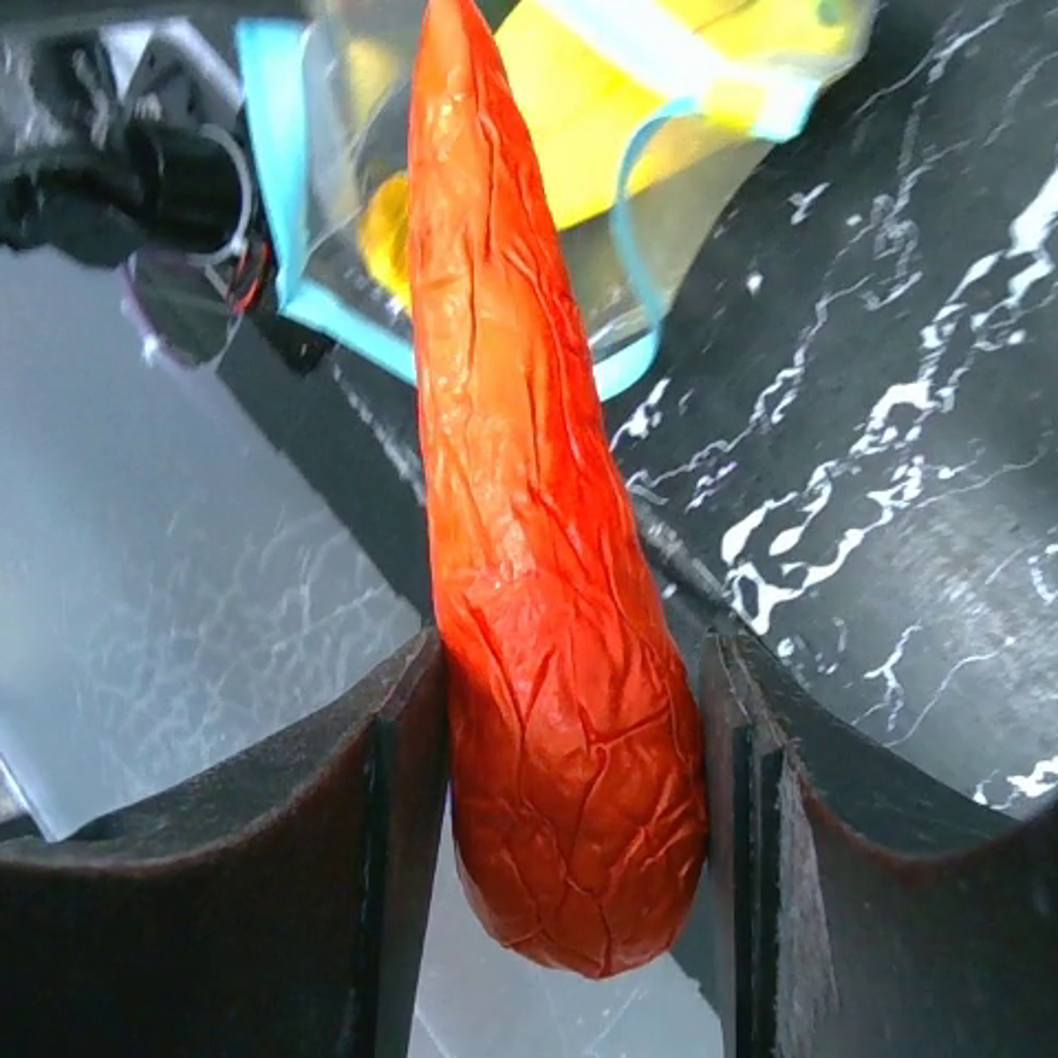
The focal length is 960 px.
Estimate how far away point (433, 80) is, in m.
0.148
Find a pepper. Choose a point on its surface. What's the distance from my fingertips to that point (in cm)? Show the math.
Where the fingertips would meet: at (580, 649), depth ≈ 14.9 cm
Pepper: at (576, 737), depth ≈ 12.7 cm
Ahead = object depth − fingertip depth = 12.7 − 14.9 = -2.2 cm
Right of the fingertips ≈ 0.1 cm
Down from the fingertips ≈ 0.9 cm
Distance = √(ahead² + right² + down²) = √((-2.2)² + 0.1² + 0.9²) = 2.4 cm
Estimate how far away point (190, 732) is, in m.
0.573
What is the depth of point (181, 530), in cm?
55.0
